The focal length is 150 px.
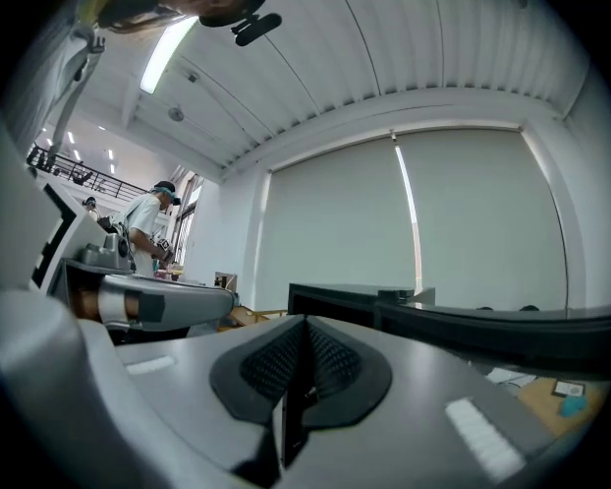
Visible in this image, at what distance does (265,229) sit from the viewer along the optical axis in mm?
1874

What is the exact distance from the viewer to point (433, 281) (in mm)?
906

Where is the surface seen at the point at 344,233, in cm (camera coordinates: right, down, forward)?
(35.9, -10.0, 134.5)

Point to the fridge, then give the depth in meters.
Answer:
(353,296), 0.297 meters

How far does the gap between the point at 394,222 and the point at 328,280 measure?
2.531ft

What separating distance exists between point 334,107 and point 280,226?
1.551 metres

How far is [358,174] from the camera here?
137.9cm

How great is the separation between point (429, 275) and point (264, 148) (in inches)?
93.38

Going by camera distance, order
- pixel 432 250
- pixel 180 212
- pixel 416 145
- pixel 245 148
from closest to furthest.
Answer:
pixel 432 250 < pixel 416 145 < pixel 245 148 < pixel 180 212

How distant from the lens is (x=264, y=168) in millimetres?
2002

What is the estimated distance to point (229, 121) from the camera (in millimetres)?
1476

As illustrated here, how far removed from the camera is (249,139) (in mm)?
1801

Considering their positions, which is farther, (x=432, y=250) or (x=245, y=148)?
(x=245, y=148)

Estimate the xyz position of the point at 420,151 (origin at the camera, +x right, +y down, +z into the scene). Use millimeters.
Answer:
(1120, -908, 1086)

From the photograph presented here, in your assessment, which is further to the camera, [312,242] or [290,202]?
[290,202]

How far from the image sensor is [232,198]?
2137mm

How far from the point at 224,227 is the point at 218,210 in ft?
1.621

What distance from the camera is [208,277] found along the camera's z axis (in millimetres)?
2087
